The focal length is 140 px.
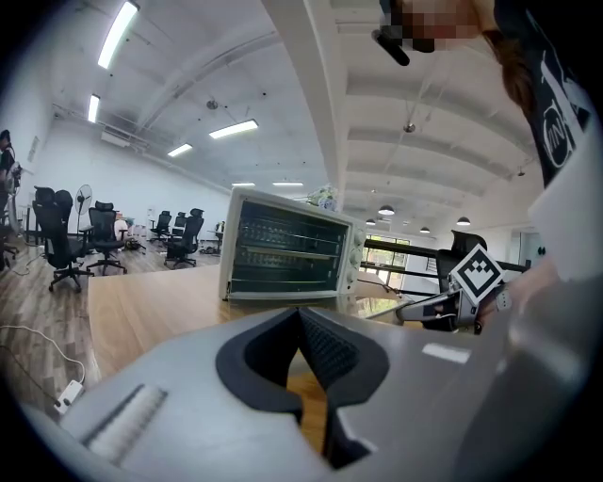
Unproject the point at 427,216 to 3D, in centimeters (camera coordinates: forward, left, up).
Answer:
(520.2, -586.8, 106.4)

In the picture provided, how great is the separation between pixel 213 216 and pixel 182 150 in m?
2.633

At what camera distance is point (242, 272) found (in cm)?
32.0

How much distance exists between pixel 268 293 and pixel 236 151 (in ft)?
17.596

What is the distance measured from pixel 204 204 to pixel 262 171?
268.9cm

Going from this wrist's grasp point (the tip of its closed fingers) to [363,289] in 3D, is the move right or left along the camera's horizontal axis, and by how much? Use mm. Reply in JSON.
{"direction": "right", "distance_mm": 274}

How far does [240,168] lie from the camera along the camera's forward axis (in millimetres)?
5239

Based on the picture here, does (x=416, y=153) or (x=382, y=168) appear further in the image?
(x=382, y=168)

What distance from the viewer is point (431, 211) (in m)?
5.119

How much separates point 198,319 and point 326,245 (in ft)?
1.207

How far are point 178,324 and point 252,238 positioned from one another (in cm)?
23.0

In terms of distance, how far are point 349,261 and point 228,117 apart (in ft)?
14.013

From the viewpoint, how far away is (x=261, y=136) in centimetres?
347.1

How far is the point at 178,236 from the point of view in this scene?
2554 millimetres

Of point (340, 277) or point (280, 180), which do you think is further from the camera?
point (280, 180)

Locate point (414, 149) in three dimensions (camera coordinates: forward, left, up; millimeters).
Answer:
(2830, -3085, 2430)

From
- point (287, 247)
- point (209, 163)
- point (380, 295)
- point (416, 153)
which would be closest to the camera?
point (287, 247)

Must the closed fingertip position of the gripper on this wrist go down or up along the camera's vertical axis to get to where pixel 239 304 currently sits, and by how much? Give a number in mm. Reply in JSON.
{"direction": "down", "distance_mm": 101}

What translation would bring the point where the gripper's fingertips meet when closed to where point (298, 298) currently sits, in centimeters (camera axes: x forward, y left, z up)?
(26.5, 1.2, -11.2)

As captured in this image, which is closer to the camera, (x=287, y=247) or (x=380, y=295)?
(x=287, y=247)

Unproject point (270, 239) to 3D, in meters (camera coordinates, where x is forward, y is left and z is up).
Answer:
(0.345, 0.070, -0.001)

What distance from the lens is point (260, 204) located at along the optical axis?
31.4 cm

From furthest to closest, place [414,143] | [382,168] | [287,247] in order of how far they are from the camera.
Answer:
[382,168] > [414,143] > [287,247]

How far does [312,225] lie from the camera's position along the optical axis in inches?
15.31

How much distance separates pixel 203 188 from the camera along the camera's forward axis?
15.397 feet

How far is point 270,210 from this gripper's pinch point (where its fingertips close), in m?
0.261

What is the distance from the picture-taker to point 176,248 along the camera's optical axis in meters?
2.224
